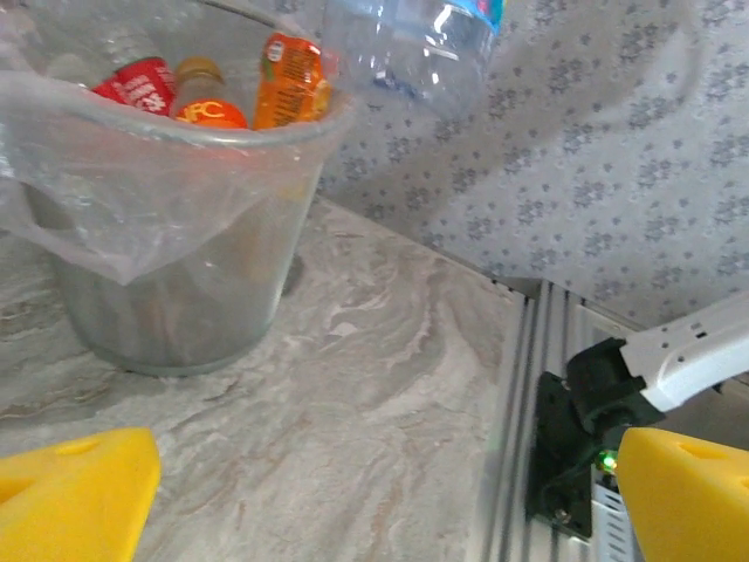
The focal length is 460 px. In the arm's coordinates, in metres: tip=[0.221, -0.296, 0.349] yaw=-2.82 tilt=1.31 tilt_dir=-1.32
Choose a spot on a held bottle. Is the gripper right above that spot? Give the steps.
Held bottle: at (410, 48)
Spot straight below the gripper: below the image
Offset right in the image ≈ -0.001 m
Offset up in the image ≈ 0.157 m
Image right, in the arm's axes = (cos(yaw), sin(yaw)) = (cos(-2.82), sin(-2.82)) = (-0.949, -0.316)
Image up, in the arm's axes = (-sin(yaw), cos(yaw)) = (0.316, -0.949)
Move = offset right × image right + offset up × image up = -0.001 × (-0.949, -0.316) + 0.157 × (0.316, -0.949) = (0.051, -0.149) m
Goal = tip + move = (0.221, -0.296) + (0.051, -0.149) = (0.272, -0.445) m
Length of the move = √(0.051² + (-0.149)²) = 0.157 m
Lined up (within 0.02 m)? 0.157 ≥ 0.02, so no
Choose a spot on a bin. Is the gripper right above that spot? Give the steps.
Bin: at (153, 246)
Spot straight below the gripper: below the image
Offset right in the image ≈ -0.122 m
Offset up in the image ≈ 0.193 m
Image right, in the arm's axes = (cos(yaw), sin(yaw)) = (cos(-2.82), sin(-2.82)) = (-0.949, -0.316)
Image up, in the arm's axes = (-sin(yaw), cos(yaw)) = (0.316, -0.949)
Move = offset right × image right + offset up × image up = -0.122 × (-0.949, -0.316) + 0.193 × (0.316, -0.949) = (0.177, -0.145) m
Goal = tip + move = (0.221, -0.296) + (0.177, -0.145) = (0.398, -0.441) m
Length of the move = √(0.177² + (-0.145)²) = 0.229 m
Lined up (within 0.02 m)? 0.229 ≥ 0.02, so no
